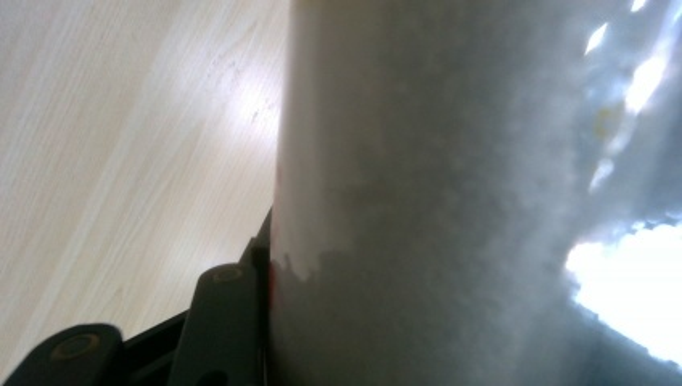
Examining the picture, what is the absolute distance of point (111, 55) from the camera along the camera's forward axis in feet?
0.584

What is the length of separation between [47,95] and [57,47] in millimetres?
22

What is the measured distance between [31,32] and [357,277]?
0.174 m

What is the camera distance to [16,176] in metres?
0.164

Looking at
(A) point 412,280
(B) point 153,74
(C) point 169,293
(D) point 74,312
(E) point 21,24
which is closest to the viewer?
(A) point 412,280

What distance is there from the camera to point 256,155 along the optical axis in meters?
0.380

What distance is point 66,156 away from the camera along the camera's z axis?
182 mm

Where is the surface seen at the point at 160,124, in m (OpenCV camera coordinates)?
(-0.119, -0.045, 0.230)

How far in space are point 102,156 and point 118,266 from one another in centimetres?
10.0

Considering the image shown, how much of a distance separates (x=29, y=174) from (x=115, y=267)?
0.110 meters

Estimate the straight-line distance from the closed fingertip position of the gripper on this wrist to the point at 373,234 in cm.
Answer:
5.3

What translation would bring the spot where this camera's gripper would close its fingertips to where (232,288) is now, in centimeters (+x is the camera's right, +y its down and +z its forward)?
(-3.0, 1.2, -4.3)

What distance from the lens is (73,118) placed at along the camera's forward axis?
175mm

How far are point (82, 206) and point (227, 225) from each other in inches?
7.69

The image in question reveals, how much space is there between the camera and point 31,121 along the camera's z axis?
0.159m

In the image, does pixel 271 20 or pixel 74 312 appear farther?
pixel 271 20

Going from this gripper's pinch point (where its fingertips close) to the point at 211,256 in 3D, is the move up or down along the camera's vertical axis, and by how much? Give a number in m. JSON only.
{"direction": "down", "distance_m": 0.066}

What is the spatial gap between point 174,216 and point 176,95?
0.111 m

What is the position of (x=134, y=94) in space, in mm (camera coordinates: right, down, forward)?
(-119, -57, 201)

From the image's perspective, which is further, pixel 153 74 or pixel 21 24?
pixel 153 74

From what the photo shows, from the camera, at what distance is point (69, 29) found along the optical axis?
0.509ft

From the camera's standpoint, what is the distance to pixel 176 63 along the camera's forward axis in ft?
0.718

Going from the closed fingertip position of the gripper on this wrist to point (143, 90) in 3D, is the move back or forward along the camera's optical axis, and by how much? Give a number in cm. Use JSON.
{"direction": "forward", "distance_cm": 9.4}

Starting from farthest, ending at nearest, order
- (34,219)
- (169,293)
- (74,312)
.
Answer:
(169,293) > (74,312) > (34,219)

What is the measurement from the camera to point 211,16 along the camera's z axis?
228mm

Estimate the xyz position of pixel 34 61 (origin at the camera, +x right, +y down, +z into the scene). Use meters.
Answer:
(-0.131, -0.056, 0.149)

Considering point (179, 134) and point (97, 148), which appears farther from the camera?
point (179, 134)
